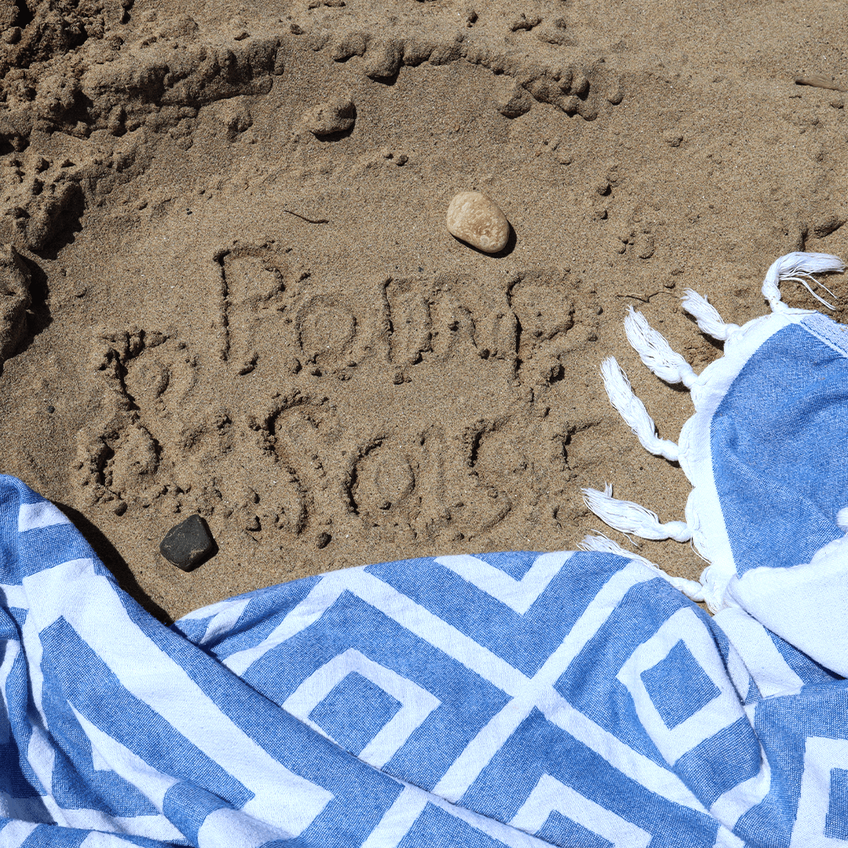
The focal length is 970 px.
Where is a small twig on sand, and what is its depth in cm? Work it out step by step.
Pixel: (641, 295)
Opposite edges: (615, 296), (670, 293)
Size in pixels = sqrt((670 - 615)**2 + (296 - 293)**2) = 55 px
Real size ~ 4.0 cm
Distance from the camera = focal length * real size / size in pixels = 970 * 4.0 / 55 = 70.5 cm
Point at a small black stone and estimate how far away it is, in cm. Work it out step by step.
Pixel: (188, 543)
Opposite edges: (166, 558), (209, 531)
Size in pixels = sqrt((209 - 166)**2 + (558 - 531)**2) = 51 px
Real size ~ 3.4 cm
Distance from the camera = focal length * real size / size in pixels = 970 * 3.4 / 51 = 64.7 cm
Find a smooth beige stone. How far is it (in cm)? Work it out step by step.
Pixel: (477, 221)
Opposite edges: (451, 200), (506, 246)
Size in pixels = sqrt((506 - 451)**2 + (246 - 200)**2) = 72 px
Real size ~ 5.0 cm
Distance from the camera = focal length * real size / size in pixels = 970 * 5.0 / 72 = 67.4 cm
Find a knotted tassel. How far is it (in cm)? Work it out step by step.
Pixel: (620, 551)
Opposite edges: (584, 538), (703, 593)
Size in pixels = sqrt((703 - 584)**2 + (593 - 538)**2) = 131 px
Real size ~ 9.0 cm
Distance from the camera = focal length * real size / size in pixels = 970 * 9.0 / 131 = 66.6 cm
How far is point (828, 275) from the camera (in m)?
0.688
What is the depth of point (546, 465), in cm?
67.8
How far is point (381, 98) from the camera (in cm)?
68.8
